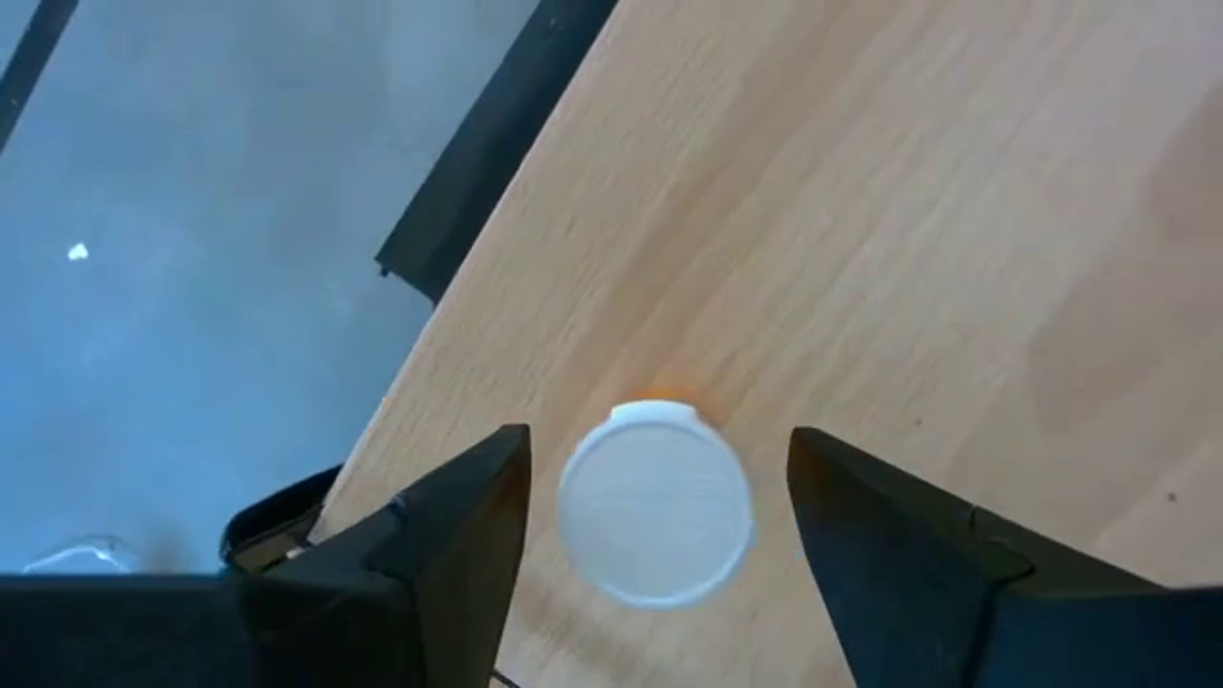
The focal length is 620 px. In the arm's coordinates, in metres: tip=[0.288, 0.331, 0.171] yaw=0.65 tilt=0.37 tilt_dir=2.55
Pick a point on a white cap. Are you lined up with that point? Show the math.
White cap: pixel (656, 501)
Spot straight below the gripper: (673, 457)
Gap right in the image: about -0.001 m
Gap up in the image: about -0.002 m
Image right, in the arm's axes = (cos(yaw), sin(yaw)) = (cos(0.65), sin(0.65)) = (0.796, 0.605)
Image up, in the arm's axes = (-sin(yaw), cos(yaw)) = (-0.605, 0.796)
Move = gap right * image right + gap up * image up = -0.001 * (0.796, 0.605) + (-0.002) * (-0.605, 0.796) = (0.000, -0.002) m
New position = tip + move = (0.288, 0.331) + (0.000, -0.002) = (0.288, 0.329) m
Distance to move = sqrt(0.000^2 + (-0.002)^2) = 0.002 m
Lined up (within 0.02 m)? 0.002 < 0.02, so yes
